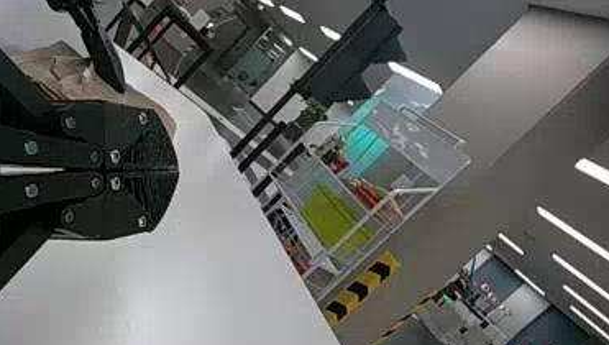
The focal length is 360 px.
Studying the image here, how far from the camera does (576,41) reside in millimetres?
2180

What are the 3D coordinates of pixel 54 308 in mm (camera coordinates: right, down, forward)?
(-172, 94, 242)

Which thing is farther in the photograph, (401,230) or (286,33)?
(286,33)

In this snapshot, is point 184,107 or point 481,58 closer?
point 184,107

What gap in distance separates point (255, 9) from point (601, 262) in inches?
324.77

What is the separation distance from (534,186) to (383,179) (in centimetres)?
103.9

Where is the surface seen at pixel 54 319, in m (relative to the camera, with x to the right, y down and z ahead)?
(-0.168, 0.099, 0.235)

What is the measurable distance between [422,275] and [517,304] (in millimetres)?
9091

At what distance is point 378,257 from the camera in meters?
2.25

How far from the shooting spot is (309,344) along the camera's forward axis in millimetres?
486

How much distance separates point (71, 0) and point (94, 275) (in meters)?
0.40

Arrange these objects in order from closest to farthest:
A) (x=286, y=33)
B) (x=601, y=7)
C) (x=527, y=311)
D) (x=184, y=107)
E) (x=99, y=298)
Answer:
(x=99, y=298), (x=184, y=107), (x=601, y=7), (x=286, y=33), (x=527, y=311)

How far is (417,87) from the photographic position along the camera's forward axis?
2.87m

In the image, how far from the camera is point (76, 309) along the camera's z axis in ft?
0.83

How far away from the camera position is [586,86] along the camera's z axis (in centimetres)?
209.8

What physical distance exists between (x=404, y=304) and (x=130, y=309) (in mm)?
2635

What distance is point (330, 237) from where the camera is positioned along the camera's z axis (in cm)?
172.9

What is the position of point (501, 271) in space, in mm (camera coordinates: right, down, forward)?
(5241, 2647, 9577)

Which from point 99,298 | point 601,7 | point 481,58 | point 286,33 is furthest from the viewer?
point 286,33

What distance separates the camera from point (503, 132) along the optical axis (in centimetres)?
218.0

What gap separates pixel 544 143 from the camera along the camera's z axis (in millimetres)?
2245

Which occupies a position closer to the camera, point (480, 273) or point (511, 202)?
point (511, 202)

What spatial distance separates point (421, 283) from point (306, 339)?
2292mm
